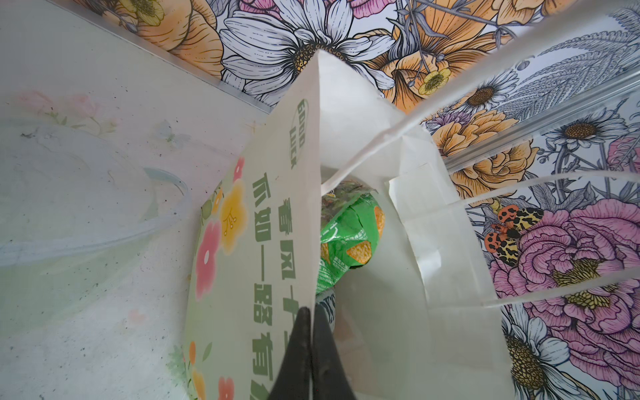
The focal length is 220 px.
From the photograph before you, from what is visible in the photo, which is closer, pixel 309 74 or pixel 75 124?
pixel 309 74

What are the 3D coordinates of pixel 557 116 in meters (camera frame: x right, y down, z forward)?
(0.628, -0.181, 0.574)

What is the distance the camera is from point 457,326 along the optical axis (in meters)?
0.176

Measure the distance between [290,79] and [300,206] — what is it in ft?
1.375

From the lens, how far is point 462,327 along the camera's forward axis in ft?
0.569

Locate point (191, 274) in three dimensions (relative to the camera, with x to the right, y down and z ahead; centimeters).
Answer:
(-14.8, 9.4, 27.6)

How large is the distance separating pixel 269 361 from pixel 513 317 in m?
0.755

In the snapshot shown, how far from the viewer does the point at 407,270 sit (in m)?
0.211

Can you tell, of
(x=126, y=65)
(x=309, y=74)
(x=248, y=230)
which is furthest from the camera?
(x=126, y=65)

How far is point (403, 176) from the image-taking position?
20.0 centimetres

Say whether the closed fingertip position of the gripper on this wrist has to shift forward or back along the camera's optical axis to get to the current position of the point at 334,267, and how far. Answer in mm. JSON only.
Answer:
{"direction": "forward", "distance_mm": 77}

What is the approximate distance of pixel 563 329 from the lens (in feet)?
1.683

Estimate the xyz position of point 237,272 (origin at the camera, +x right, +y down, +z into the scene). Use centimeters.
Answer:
(-4.9, 4.8, 14.7)

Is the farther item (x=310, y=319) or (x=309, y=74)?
(x=309, y=74)

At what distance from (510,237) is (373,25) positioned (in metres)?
0.626

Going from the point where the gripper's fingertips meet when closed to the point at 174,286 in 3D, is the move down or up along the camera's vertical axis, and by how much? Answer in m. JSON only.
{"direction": "down", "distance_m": 0.053}

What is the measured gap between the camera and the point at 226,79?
448mm

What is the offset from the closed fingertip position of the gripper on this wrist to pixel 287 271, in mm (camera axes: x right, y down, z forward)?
(-10, -18, 8)

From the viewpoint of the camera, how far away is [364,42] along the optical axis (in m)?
0.401

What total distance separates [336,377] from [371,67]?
0.487 meters

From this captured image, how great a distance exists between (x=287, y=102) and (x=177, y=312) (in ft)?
0.856

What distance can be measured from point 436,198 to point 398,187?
32mm

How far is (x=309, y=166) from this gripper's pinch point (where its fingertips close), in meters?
0.062

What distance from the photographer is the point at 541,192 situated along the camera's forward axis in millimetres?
585

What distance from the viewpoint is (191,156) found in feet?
1.101

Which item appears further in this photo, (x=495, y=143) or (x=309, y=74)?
(x=495, y=143)

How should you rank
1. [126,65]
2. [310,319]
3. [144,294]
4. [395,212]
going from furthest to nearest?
[126,65] > [144,294] > [395,212] > [310,319]
